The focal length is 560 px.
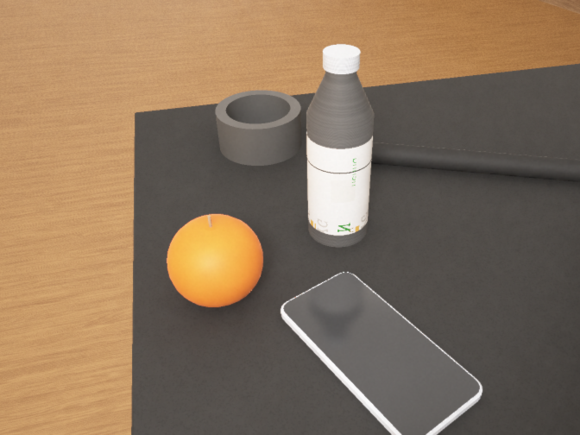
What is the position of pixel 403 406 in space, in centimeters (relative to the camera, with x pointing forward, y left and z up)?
(38.9, -8.0, -13.2)

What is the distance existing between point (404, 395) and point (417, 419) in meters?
0.02

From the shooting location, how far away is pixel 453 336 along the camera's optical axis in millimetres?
447

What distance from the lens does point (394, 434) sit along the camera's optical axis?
1.238 ft

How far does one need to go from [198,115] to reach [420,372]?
1.591 feet

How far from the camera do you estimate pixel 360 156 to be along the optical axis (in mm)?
482

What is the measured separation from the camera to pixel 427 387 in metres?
0.40

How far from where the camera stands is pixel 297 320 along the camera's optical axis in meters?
0.46

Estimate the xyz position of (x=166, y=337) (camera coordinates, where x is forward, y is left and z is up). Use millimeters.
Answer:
(460, 99, -96)

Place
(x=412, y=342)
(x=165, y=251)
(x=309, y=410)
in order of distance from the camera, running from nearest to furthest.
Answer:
(x=309, y=410), (x=412, y=342), (x=165, y=251)

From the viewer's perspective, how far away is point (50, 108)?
2394 mm

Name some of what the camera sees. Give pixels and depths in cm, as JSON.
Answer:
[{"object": "phone", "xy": [381, 356], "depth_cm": 42.4}, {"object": "bottle", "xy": [339, 151], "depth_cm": 47.4}]

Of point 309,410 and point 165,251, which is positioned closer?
point 309,410

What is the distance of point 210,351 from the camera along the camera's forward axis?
17.56 inches

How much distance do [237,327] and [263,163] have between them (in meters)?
0.25

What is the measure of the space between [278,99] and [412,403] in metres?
0.42

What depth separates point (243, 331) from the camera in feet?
1.51
